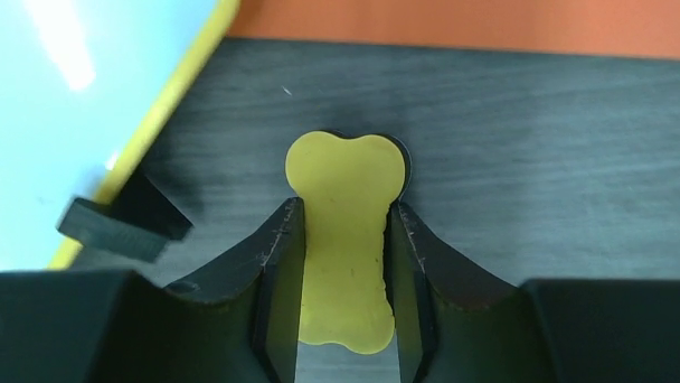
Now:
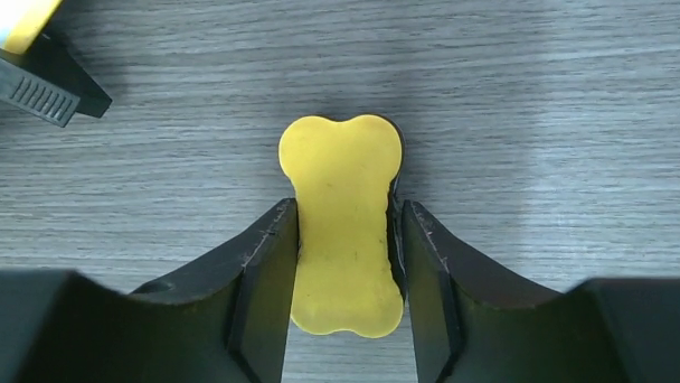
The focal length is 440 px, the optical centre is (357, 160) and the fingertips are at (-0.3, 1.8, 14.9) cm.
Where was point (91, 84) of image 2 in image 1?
[171, 210]
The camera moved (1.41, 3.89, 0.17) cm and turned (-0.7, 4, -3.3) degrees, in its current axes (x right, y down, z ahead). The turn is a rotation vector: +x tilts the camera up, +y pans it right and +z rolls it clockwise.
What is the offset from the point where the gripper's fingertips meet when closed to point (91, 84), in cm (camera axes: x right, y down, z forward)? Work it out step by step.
Same point in image 1: (171, 210)
Lens distortion: small
Without the rotation = (171, 210) rotated by (0.7, -4, 3.3) degrees = (131, 194)
Parallax in y = 194 - 84 = 110 px
Pixels from centre = 194 - 160 = 34 px
Depth = (focal length · move down - pixels from centre · move ahead) / parallax = (440 · 3.89 - 34 · 0.17) / 110 = (1711.6 - 5.78) / 110 = 1705.82 / 110 = 15.5 cm
Right of the camera = (x - centre x) · depth / focal length = (91 - 357) · 15.5 / 440 = -9.4 cm
Down from the camera = (y - centre y) · depth / focal length = (84 - 160) · 15.5 / 440 = -2.7 cm
From the fingertips = (right, down, depth) - fingertips = (-9.4, -2.7, 15.5) - (-0.3, 1.8, 14.9) = (-9.1, -4.5, 0.6) cm
Is that point where the fingertips would close? no
